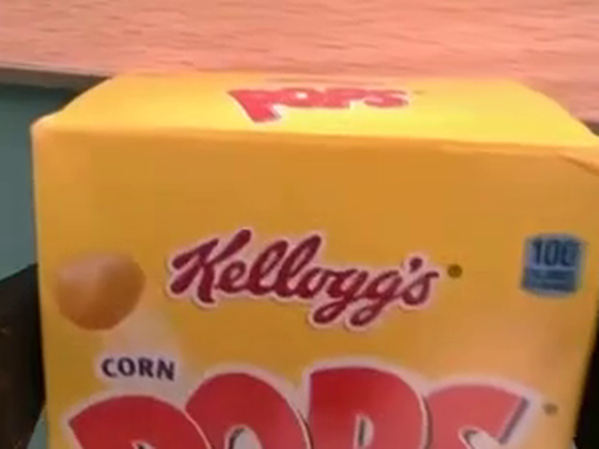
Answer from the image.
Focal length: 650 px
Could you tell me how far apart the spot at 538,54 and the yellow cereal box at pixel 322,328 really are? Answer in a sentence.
I get 2.7 inches.
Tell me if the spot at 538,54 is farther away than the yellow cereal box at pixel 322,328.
yes
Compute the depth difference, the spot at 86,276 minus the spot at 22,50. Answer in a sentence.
Depth difference is -1.5 inches.
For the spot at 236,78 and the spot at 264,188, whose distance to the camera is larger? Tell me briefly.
Probably the spot at 236,78.
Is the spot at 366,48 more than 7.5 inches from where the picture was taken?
no
